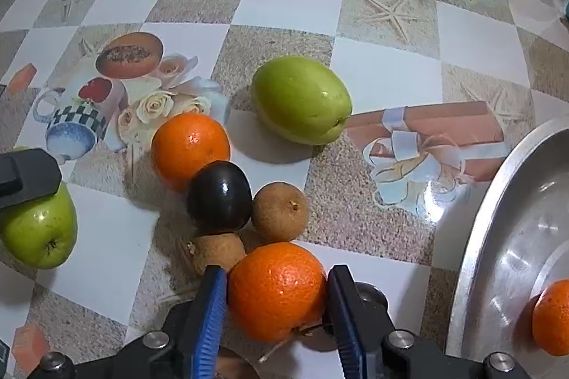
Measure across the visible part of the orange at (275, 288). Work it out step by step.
True size ≈ 3.3 cm
Edges: (256, 248), (294, 328)
Apparent size = √((294 - 256)² + (328 - 248)²) = 89 px
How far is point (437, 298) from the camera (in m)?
0.144
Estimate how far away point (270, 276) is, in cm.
11.9
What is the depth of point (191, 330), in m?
0.085
